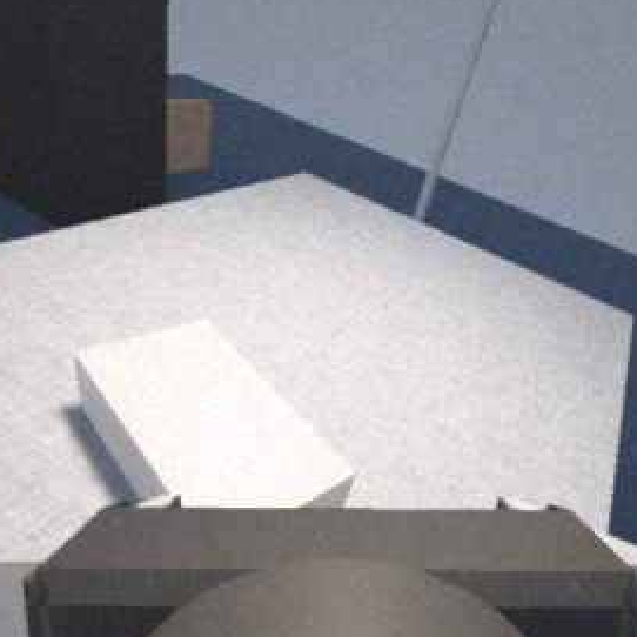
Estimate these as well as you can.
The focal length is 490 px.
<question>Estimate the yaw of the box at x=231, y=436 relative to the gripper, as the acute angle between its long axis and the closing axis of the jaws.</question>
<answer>48°.</answer>
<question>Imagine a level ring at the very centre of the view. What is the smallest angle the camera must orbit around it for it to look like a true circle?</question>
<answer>58°.</answer>
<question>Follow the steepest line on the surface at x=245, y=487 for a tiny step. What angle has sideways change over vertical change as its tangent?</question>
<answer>90°.</answer>
